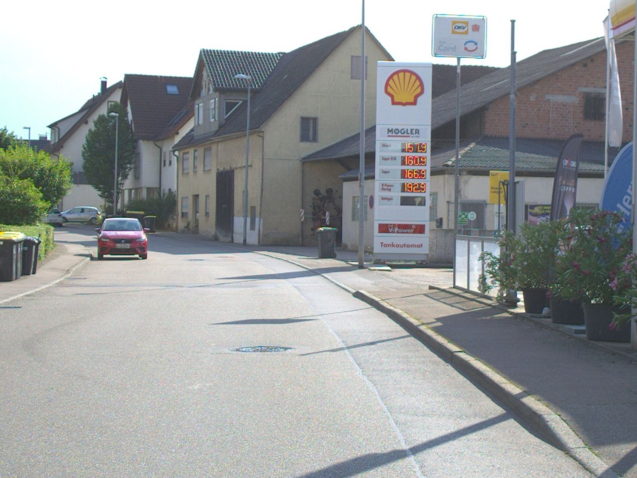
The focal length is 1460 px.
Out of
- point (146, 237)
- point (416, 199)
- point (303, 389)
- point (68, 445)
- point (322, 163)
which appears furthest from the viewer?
point (322, 163)

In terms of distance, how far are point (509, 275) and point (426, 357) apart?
16.0 ft

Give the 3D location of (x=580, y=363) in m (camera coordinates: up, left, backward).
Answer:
(-1.18, -2.50, -13.95)

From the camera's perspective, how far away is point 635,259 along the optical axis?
51.1ft

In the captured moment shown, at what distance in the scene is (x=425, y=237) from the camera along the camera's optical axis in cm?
4481

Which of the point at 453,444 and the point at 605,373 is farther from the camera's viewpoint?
the point at 605,373

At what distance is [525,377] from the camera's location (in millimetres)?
12924

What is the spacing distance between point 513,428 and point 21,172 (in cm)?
4278

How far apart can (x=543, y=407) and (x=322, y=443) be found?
195 cm

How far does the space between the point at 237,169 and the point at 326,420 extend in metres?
68.7

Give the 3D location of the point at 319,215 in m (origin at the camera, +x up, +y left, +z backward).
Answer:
(1.15, -0.06, -72.26)

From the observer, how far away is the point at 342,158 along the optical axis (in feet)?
238

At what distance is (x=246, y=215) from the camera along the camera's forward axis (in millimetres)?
77560

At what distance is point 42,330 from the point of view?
1928 centimetres

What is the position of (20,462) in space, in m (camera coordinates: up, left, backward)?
(-1.39, 1.86, -9.15)

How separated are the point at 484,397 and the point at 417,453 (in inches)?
120

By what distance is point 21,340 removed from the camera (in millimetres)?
17844

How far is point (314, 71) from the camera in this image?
7493 cm

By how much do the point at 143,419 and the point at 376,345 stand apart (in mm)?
6576

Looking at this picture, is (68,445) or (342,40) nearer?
(68,445)

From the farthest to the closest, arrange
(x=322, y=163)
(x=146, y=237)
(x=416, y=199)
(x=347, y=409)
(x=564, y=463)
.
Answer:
(x=322, y=163)
(x=146, y=237)
(x=416, y=199)
(x=347, y=409)
(x=564, y=463)

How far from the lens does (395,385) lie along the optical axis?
13518mm

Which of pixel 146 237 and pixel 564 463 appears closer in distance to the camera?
pixel 564 463
